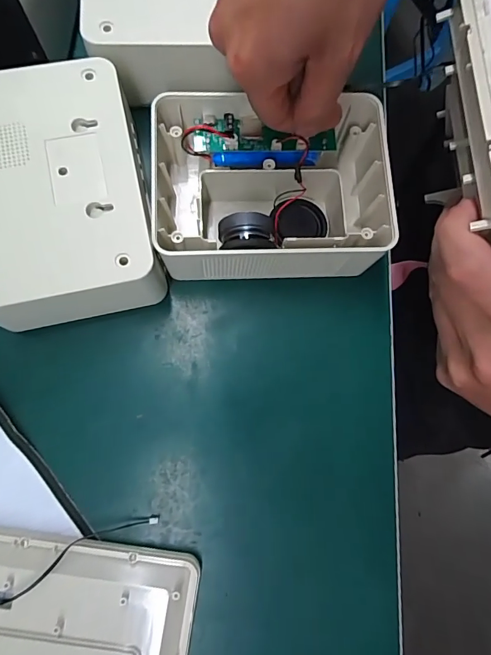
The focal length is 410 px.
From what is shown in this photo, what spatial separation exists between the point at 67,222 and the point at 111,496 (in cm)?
15.9

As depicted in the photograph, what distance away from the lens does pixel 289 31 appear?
0.586 feet

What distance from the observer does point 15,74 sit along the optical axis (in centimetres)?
23.5

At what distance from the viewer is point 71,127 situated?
0.231 metres

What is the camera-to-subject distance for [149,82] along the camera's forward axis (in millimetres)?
262

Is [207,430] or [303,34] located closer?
[303,34]

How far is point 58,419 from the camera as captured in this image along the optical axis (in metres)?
0.251

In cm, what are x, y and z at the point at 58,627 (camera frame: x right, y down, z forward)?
(-9.7, 15.5, 21.3)

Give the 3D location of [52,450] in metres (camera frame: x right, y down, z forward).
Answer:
(-0.115, 0.074, 0.246)

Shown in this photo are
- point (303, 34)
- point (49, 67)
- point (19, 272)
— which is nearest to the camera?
point (303, 34)

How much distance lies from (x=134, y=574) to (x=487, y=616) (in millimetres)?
1279

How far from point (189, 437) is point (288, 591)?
10.1cm

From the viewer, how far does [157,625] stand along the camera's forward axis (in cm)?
21.8

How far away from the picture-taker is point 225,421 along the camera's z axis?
263 mm

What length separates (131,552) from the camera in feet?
0.759

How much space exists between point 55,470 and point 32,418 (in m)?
0.034

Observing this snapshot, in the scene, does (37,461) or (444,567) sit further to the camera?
(444,567)

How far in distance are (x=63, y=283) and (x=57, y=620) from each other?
0.576 feet

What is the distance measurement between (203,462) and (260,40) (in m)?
0.225

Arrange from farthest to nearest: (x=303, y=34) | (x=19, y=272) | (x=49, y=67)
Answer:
(x=49, y=67)
(x=19, y=272)
(x=303, y=34)

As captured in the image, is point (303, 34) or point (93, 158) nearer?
point (303, 34)

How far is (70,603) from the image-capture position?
216 millimetres

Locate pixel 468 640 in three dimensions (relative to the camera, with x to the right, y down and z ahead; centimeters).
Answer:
(55.5, 77.6, 102.2)
